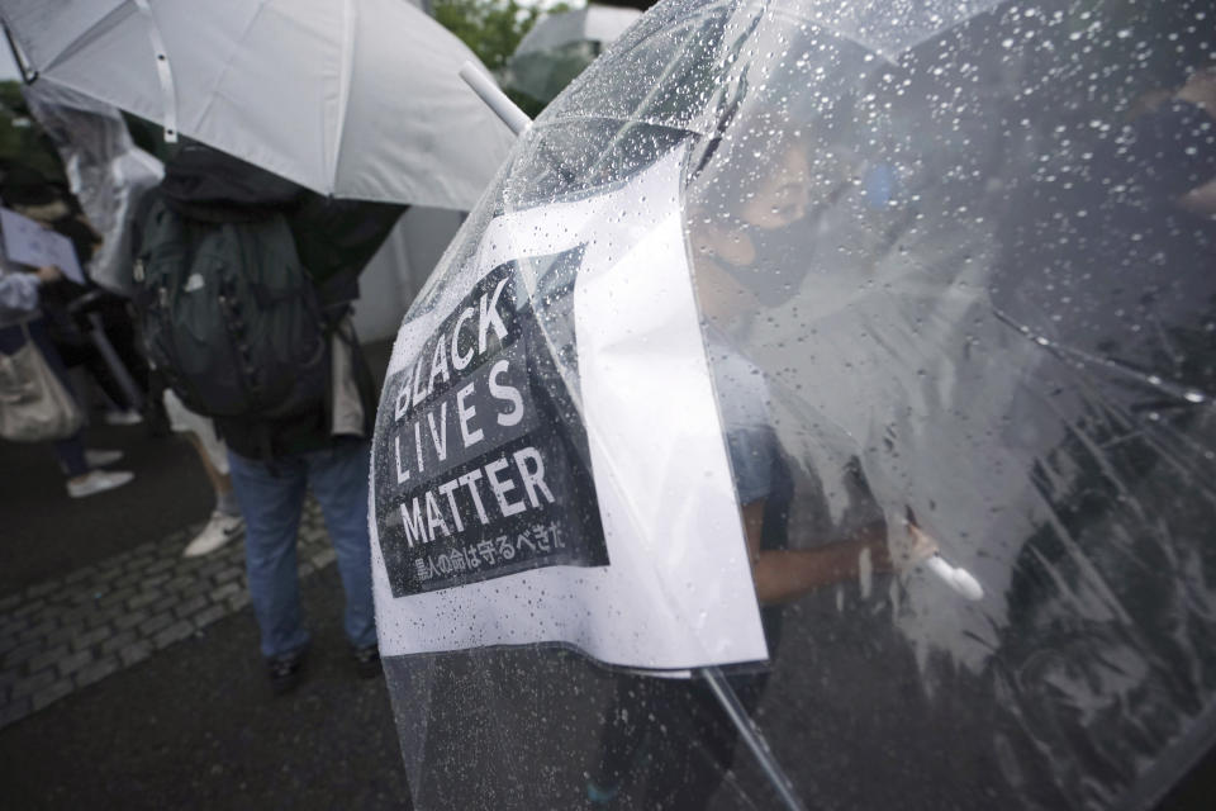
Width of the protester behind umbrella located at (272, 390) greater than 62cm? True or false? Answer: false
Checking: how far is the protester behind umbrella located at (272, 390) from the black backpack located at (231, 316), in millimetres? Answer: approx. 187mm
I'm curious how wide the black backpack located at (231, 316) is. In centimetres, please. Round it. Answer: approx. 39cm
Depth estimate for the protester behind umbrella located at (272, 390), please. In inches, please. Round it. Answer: approx. 70in
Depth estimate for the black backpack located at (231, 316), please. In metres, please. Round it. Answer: approx. 1.72m
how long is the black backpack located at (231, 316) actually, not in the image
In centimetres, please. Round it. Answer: approx. 57cm
